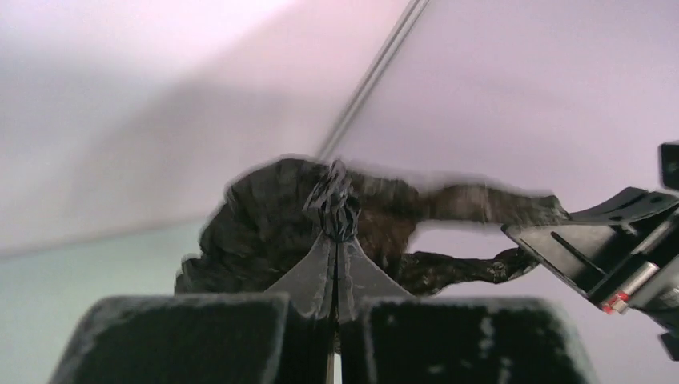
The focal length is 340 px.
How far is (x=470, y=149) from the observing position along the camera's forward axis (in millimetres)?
737

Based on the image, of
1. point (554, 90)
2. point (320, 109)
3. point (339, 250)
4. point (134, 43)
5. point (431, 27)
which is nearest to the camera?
point (339, 250)

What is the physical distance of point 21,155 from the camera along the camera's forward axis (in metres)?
0.485

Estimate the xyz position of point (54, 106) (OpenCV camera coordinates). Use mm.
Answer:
(-392, -118, 464)

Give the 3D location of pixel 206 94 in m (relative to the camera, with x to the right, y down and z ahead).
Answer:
(-0.239, -0.174, 0.606)

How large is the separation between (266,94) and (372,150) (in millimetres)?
320

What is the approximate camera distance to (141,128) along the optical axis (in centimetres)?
57.3

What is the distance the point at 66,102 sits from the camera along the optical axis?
0.471 meters

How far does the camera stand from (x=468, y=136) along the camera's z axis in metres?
0.736

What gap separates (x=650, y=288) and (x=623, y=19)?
52.4cm

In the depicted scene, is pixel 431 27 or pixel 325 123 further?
pixel 325 123

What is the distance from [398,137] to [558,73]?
348 millimetres

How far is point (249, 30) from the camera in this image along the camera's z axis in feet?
1.848

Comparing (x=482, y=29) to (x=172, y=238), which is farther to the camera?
(x=172, y=238)

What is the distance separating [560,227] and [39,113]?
625mm

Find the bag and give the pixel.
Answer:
(272, 220)

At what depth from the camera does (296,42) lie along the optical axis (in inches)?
25.38

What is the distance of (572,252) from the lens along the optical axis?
0.888ft
